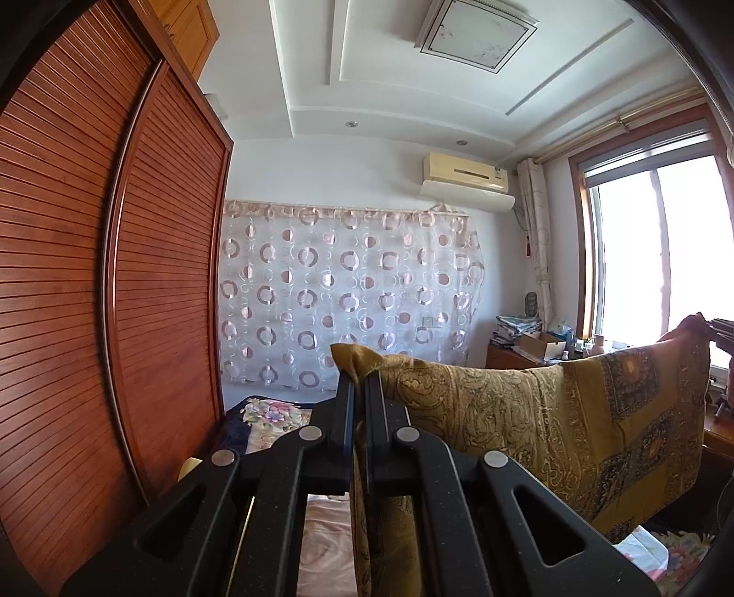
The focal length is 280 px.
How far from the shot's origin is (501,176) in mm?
1945

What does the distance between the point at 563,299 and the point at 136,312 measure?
97.20 inches

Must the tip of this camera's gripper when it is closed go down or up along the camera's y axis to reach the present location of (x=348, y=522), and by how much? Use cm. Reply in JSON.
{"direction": "down", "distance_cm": 34.0}

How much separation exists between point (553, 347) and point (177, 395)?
2.101 m

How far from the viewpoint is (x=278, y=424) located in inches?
47.46

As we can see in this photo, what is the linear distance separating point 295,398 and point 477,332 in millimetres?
1558

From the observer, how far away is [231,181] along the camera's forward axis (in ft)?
6.348

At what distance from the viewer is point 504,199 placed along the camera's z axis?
1932 millimetres

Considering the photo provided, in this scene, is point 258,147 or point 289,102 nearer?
point 289,102

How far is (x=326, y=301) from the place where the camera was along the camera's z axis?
2.056 metres

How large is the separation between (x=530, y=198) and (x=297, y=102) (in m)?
1.948

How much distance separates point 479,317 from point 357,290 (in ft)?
3.394

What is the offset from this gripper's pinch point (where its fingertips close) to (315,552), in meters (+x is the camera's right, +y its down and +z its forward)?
(-0.070, 0.355, 0.200)

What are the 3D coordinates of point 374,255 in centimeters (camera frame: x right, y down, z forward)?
(10.6, -40.1, 207.1)

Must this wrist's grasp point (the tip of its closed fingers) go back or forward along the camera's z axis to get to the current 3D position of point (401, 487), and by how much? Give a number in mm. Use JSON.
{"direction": "back", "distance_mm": 62}

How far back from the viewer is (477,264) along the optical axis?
2.161 meters

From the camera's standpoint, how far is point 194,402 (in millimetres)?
904

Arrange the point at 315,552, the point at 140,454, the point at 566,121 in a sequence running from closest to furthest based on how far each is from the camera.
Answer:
the point at 315,552 < the point at 140,454 < the point at 566,121

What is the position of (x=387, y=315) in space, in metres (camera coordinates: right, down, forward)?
(0.207, 0.038, 2.121)

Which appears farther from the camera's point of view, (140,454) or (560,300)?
(560,300)

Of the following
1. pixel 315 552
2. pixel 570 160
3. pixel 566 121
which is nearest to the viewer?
pixel 315 552

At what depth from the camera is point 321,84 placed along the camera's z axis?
1.423 m

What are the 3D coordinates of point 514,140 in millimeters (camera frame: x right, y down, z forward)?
(1255, -1372, 1752)

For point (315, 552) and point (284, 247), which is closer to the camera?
point (315, 552)

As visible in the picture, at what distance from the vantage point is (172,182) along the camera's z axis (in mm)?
670

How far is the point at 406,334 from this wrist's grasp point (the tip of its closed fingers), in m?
2.054

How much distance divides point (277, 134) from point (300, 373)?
1913mm
